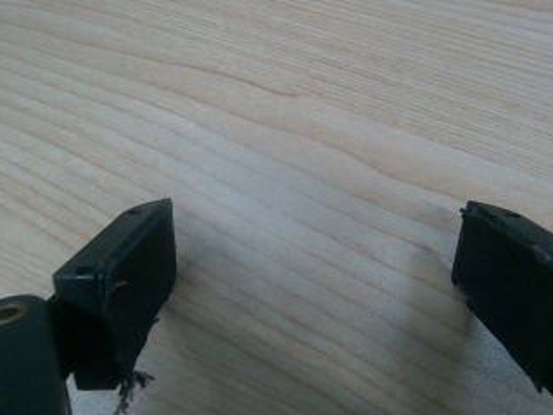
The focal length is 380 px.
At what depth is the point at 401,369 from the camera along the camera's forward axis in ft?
0.31

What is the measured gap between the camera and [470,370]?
0.09 m

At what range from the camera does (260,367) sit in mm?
93

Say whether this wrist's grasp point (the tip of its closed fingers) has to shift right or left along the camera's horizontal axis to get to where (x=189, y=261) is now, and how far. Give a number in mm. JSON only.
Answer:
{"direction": "left", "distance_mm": 34}

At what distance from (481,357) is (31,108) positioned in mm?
160

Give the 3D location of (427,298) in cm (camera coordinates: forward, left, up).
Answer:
(10.1, -4.1, -2.5)

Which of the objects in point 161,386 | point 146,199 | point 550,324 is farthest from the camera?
point 146,199

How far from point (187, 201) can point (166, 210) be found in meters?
0.03

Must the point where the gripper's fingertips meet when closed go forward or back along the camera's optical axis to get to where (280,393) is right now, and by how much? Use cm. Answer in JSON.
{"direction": "back", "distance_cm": 2.2}

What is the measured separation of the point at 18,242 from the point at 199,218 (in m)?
0.05

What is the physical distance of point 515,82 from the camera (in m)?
0.14

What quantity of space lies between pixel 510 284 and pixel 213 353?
69mm

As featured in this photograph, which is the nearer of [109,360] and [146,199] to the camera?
[109,360]

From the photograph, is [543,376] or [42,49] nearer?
[543,376]

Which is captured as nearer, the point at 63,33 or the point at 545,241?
the point at 545,241

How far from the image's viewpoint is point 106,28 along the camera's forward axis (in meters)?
0.15

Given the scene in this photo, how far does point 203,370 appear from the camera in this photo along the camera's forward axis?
0.305 ft

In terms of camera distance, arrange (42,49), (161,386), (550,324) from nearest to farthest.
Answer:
(550,324)
(161,386)
(42,49)

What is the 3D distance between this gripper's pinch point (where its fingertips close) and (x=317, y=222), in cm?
0.5

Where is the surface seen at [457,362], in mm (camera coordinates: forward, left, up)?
(94, -46, -39)

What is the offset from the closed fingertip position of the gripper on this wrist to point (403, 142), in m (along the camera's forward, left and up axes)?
(0.012, -0.033, 0.030)

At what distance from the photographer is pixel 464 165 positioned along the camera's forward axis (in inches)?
4.75

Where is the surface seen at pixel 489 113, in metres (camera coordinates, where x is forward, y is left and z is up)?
(0.130, -0.074, 0.033)

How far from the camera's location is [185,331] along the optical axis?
0.319ft

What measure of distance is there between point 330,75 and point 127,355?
0.374 feet

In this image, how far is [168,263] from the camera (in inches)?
3.45

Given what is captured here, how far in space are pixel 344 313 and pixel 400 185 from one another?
4.4 cm
